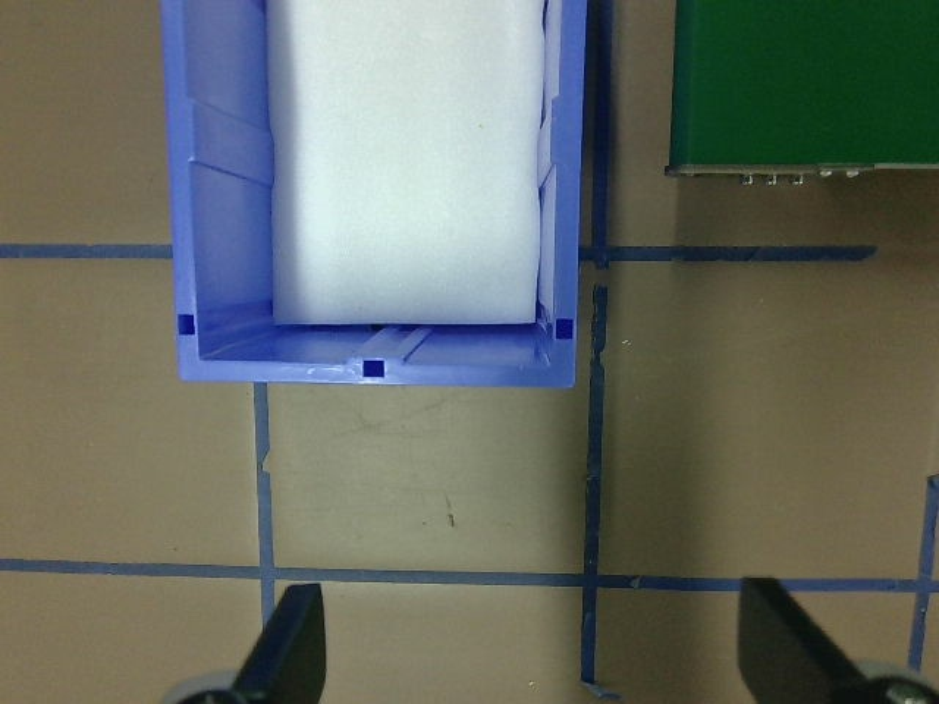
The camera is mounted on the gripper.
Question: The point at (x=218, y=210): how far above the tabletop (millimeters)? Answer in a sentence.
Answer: The point at (x=218, y=210) is 108 mm above the tabletop.

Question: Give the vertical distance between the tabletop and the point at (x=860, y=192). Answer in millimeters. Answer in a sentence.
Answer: The point at (x=860, y=192) is 0 mm above the tabletop.

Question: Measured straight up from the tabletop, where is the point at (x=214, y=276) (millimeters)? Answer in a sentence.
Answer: Relative to the tabletop, the height of the point at (x=214, y=276) is 115 mm.

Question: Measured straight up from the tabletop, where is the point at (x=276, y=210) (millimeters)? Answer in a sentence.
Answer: The point at (x=276, y=210) is 35 mm above the tabletop.

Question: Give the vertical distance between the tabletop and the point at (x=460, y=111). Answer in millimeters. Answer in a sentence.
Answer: Relative to the tabletop, the height of the point at (x=460, y=111) is 32 mm.

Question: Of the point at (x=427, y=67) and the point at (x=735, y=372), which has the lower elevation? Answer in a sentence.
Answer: Of the point at (x=427, y=67) and the point at (x=735, y=372), the point at (x=735, y=372) is lower.

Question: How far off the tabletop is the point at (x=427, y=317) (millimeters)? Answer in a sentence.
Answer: The point at (x=427, y=317) is 34 mm above the tabletop.

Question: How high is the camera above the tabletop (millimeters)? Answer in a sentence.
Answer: The lens's height over the tabletop is 467 mm.

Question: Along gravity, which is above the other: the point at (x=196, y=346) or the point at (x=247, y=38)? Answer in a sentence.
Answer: The one that's higher is the point at (x=196, y=346).

